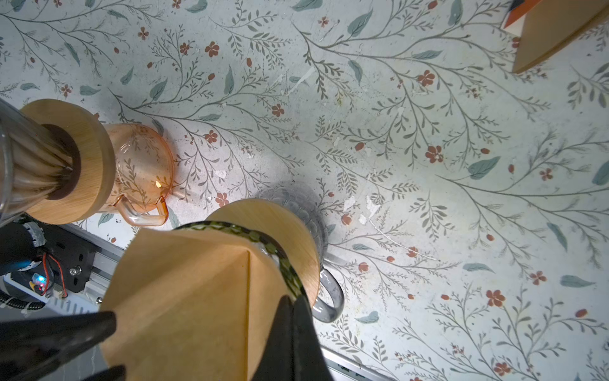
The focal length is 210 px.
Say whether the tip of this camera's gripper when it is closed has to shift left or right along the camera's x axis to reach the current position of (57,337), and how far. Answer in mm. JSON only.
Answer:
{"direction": "left", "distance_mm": 78}

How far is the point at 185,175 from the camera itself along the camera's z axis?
27.3cm

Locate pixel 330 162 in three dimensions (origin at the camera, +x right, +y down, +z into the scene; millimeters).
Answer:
(43, -25, 248)

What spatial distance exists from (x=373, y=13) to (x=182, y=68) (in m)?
0.228

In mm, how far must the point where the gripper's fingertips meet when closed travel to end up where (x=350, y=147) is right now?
187

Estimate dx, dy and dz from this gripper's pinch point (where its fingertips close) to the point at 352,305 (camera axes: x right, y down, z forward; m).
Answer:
(0.072, 0.086, 0.164)

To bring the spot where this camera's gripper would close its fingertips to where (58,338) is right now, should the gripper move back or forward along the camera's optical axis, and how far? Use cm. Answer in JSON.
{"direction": "back", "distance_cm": 2.3}

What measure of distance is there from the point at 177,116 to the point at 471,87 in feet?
1.099

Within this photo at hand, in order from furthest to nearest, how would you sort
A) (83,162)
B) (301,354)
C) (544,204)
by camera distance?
(544,204), (83,162), (301,354)

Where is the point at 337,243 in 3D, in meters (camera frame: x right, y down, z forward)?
(0.052, 0.064, 0.254)

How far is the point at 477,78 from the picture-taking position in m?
0.221

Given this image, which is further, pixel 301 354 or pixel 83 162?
pixel 83 162

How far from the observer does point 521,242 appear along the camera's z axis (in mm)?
227

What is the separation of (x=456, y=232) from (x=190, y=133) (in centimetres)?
33.0

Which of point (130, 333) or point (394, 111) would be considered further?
point (394, 111)

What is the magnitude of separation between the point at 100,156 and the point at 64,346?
5.86 inches

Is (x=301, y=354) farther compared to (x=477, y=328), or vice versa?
(x=477, y=328)

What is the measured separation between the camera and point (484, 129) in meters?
0.223

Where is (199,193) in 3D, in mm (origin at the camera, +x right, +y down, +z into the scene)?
(-120, 10, 273)

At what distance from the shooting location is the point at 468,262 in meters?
0.236

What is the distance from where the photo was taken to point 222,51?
0.833ft

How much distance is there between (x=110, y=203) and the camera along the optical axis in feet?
0.676

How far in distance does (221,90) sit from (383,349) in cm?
35.2

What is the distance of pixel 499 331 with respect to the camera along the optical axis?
0.778 ft

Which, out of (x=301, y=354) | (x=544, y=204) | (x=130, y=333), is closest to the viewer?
(x=301, y=354)

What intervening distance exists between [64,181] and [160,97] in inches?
5.48

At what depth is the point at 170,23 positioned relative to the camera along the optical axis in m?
0.259
